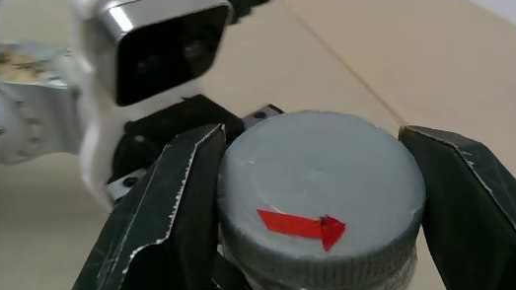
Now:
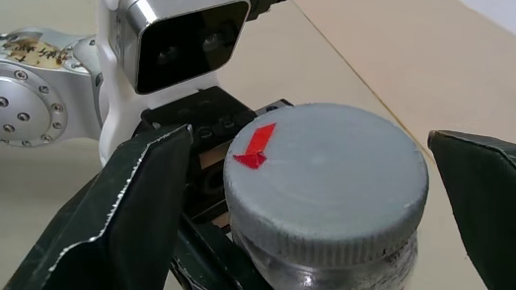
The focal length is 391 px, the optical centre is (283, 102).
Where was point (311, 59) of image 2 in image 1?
[304, 62]
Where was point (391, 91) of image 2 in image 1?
[387, 89]
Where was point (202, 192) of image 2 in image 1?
hidden
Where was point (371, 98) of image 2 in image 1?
[367, 97]
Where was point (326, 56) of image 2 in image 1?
[319, 58]
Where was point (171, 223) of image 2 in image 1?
on the gripper
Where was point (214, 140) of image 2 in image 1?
hidden
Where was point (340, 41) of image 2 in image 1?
[333, 42]
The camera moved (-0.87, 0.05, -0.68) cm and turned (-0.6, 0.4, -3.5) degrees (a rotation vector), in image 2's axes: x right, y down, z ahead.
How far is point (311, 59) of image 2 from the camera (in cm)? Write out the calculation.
Same point in image 1: (304, 62)
Lens distortion: small
Corrected for the turn = (304, 62) rotated by (0.6, -0.4, 3.5) degrees = (304, 59)
Disparity in x = 304 - 311 = -7 px, too small to triangulate
Depth ≈ 45.6 cm
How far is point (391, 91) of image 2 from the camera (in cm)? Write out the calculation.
Same point in image 1: (387, 89)
Lens distortion: small
Corrected for the turn = (387, 89) rotated by (0.6, -0.4, 3.5) degrees = (385, 91)
Disparity in x = 385 - 391 = -6 px, too small to triangulate
Depth ≈ 42.6 cm
